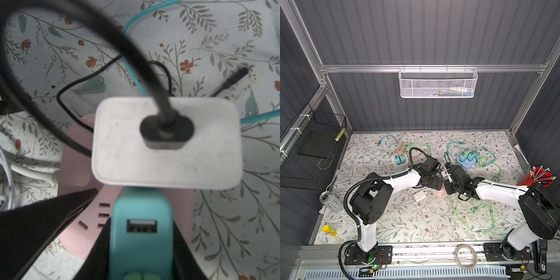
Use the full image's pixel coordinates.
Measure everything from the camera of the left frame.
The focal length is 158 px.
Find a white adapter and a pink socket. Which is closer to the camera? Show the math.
White adapter: pixel (126, 150), depth ~ 5.9 cm
Pink socket: pixel (76, 174), depth ~ 11.6 cm
Compare the depths: 5.9 < 11.6
Answer: white adapter
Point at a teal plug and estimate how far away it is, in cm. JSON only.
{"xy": [140, 242], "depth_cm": 6.3}
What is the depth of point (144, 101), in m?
0.061
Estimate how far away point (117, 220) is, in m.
0.065
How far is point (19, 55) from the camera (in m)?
0.170
